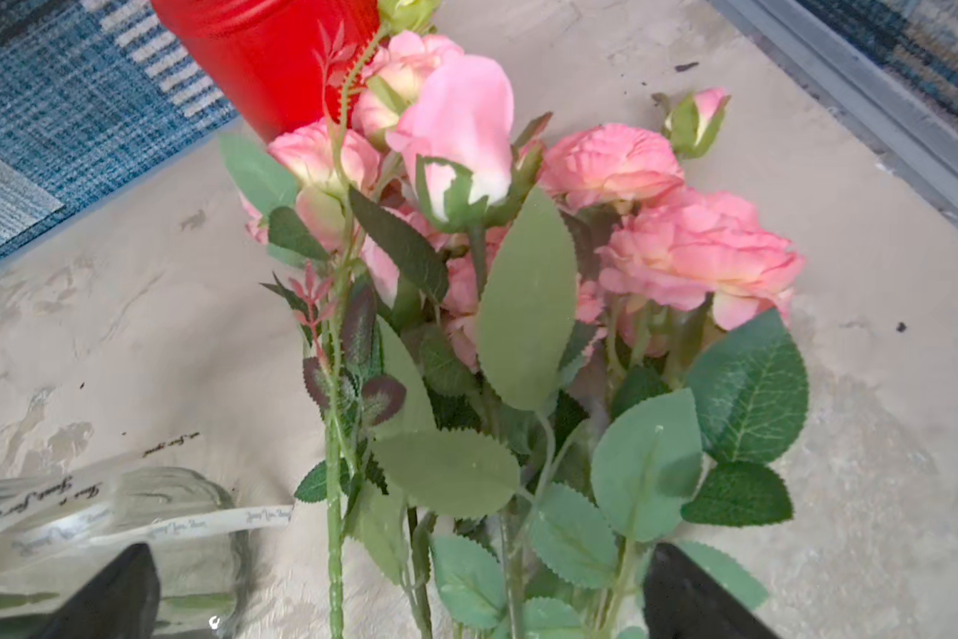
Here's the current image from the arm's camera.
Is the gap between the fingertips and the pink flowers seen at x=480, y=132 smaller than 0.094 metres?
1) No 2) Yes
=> 1)
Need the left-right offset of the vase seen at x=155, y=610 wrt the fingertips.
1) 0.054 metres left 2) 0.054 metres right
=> 1)
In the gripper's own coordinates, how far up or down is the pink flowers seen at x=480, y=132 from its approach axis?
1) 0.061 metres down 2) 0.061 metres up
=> 2)
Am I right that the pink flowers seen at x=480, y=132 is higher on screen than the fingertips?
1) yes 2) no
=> 1)
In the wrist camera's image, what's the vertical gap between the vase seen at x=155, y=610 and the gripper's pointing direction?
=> 0.007 metres down
